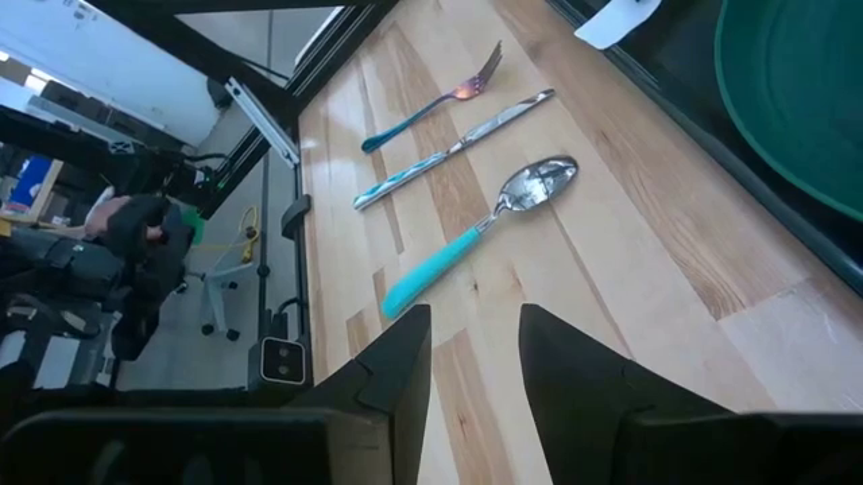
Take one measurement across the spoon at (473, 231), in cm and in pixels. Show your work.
Real size: about 18.0 cm
Endpoints: (384, 299), (570, 157)
Size in the image = sqrt((570 - 384)^2 + (299 - 157)^2) = 234 px
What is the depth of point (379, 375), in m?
0.068
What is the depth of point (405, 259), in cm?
38.2
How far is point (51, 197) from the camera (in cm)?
322.1
